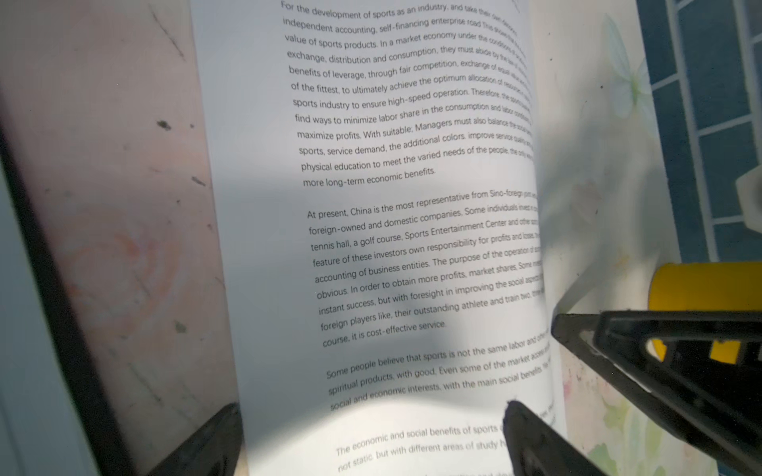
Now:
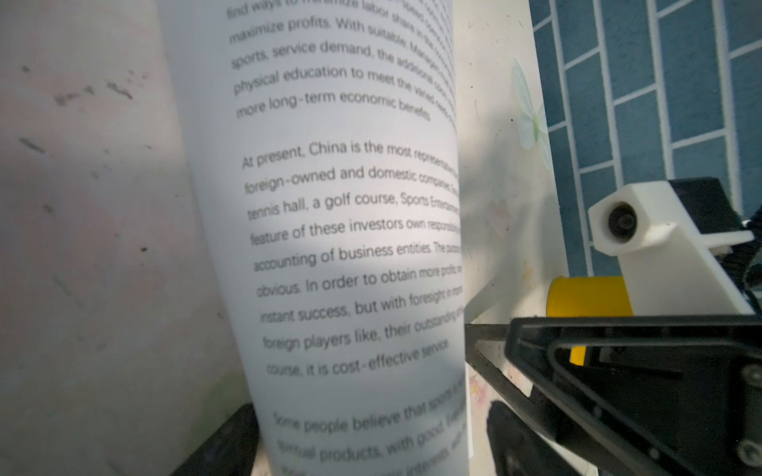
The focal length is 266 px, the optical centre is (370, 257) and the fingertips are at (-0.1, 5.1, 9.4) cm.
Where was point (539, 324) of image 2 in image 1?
[632, 317]
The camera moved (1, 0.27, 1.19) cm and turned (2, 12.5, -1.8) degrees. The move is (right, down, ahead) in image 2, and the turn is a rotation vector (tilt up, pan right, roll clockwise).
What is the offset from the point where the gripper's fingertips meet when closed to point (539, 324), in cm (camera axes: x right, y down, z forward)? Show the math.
Same point in image 1: (632, 317)
Lens distortion: small
With the camera's turn undone = (632, 317) rotated by (-2, -12.5, 1.8) degrees = (536, 323)
Parallax in x = 536 − 539 = -3 px, too small to triangulate
Estimated depth ≈ 10.1 cm
Right of the camera ≈ 6.5 cm
Down from the camera ≈ 2.4 cm
From the fingertips = (right, down, depth) − fingertips = (6.5, 2.4, 10.1) − (-0.1, 5.1, 9.4) = (6.6, -2.7, 0.7) cm
Between the fingers? no
